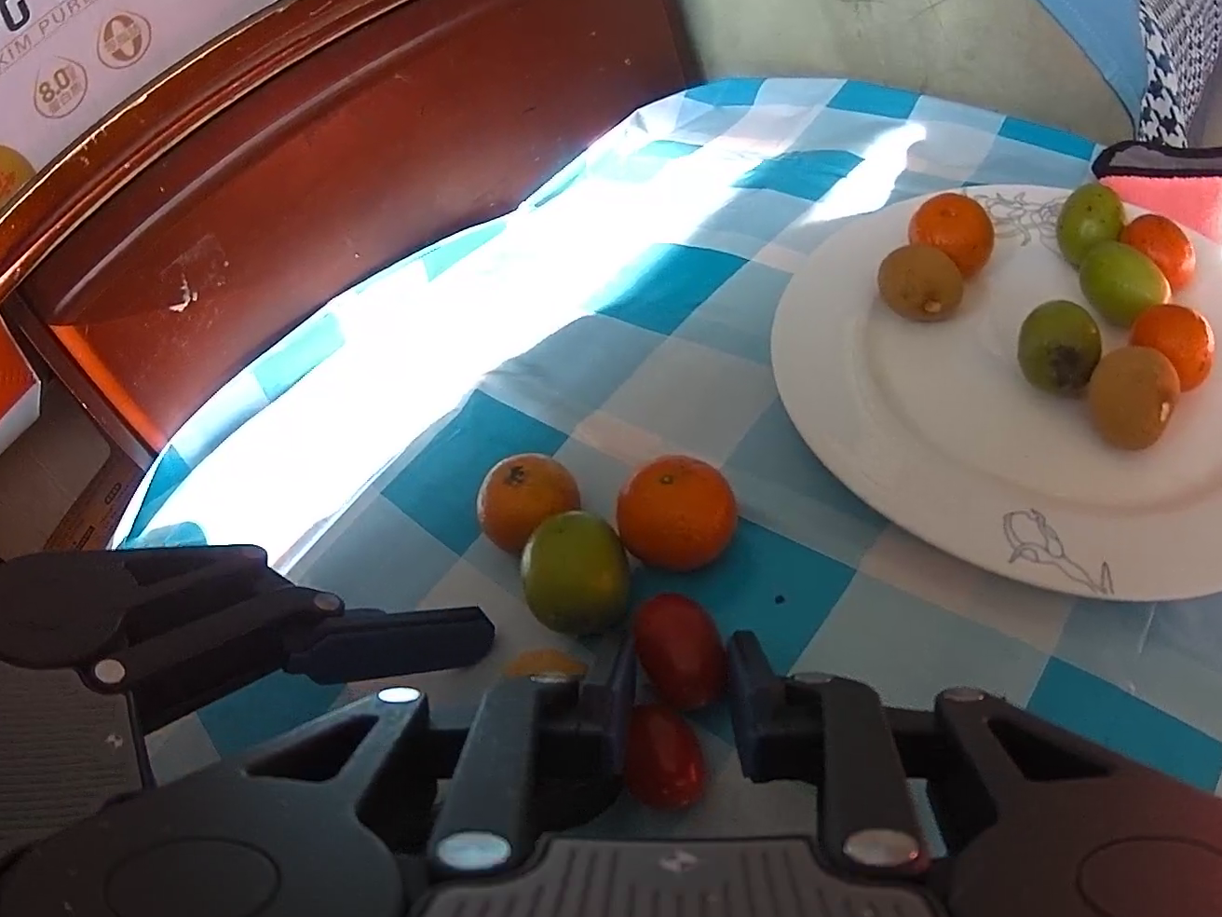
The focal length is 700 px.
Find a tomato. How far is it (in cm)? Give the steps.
Location: (677, 641)
Endpoints: (654, 598), (707, 703)
Size in pixels = sqrt((707 - 654)^2 + (703 - 598)^2) = 118 px
True size: about 2.6 cm
Distance = focal length * true size / size in pixels = 700 * 2.6 / 118 = 15.4 cm
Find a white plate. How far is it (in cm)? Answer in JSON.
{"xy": [926, 418], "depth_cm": 19.8}
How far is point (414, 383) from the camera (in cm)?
29.2
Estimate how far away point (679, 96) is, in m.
0.427
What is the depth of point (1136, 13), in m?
0.245
